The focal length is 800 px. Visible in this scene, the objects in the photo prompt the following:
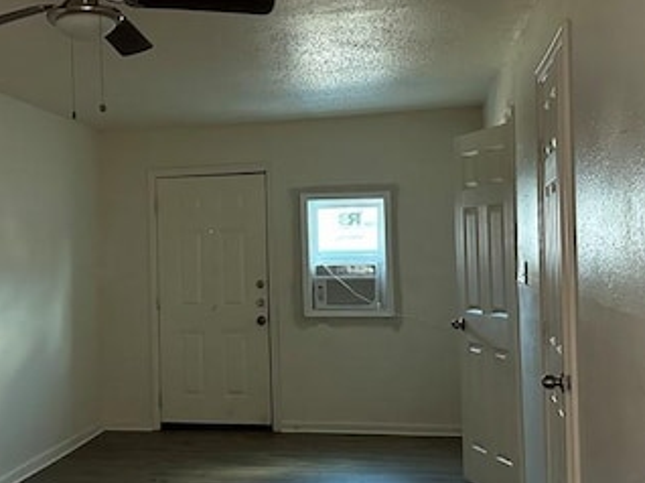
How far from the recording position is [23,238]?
16.4 ft

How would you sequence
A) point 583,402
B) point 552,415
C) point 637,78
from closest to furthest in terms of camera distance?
point 637,78 → point 583,402 → point 552,415

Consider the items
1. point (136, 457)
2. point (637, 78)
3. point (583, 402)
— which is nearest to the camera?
point (637, 78)

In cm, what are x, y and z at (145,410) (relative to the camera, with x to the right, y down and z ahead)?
(-144, 137, 632)

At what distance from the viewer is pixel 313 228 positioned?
6255 millimetres

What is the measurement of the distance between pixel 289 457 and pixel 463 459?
3.75 feet

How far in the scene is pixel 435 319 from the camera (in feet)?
20.0

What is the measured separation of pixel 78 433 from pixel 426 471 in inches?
100

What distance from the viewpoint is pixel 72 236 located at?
19.0ft

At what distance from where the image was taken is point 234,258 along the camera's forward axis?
249 inches

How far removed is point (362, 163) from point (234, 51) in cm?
231

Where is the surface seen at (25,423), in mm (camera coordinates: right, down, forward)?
(-1912, 1170, 4955)

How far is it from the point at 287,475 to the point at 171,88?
2496 mm

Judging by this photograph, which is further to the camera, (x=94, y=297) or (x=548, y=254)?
(x=94, y=297)

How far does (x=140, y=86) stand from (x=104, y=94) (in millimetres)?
363

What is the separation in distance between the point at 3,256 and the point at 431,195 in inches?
123

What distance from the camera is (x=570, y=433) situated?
2695 millimetres

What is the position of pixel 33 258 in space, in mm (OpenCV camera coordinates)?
(-1929, 115, 5143)

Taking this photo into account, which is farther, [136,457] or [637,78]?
[136,457]

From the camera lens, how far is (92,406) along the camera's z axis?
20.1ft

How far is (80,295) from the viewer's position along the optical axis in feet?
19.5

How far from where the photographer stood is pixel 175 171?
6.33 metres

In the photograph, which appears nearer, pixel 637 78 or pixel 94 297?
pixel 637 78
